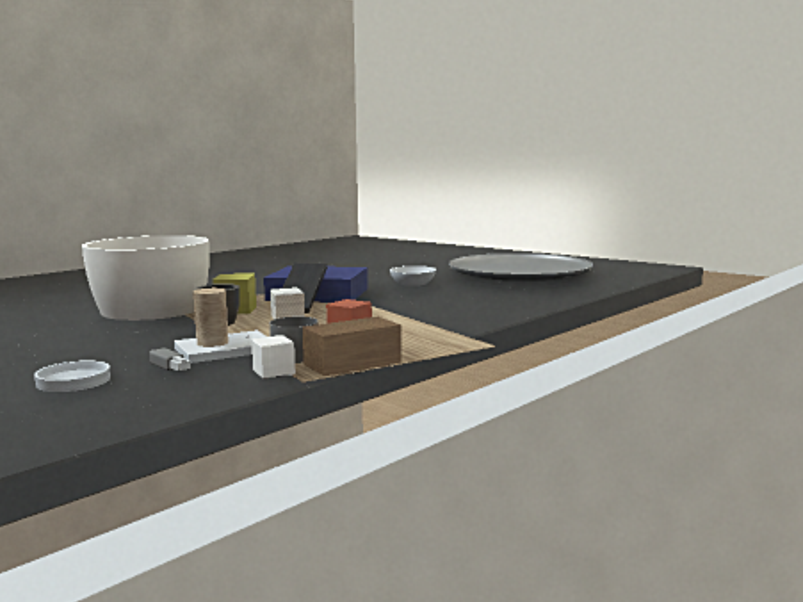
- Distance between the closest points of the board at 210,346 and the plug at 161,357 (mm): 8 millimeters
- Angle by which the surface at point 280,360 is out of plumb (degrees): 0°
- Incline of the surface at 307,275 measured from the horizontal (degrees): 24°
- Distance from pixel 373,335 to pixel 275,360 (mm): 86 millimeters
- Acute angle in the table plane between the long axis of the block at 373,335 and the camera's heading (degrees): 58°
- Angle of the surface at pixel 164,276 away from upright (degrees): 7°
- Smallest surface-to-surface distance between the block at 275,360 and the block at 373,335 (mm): 16 millimeters
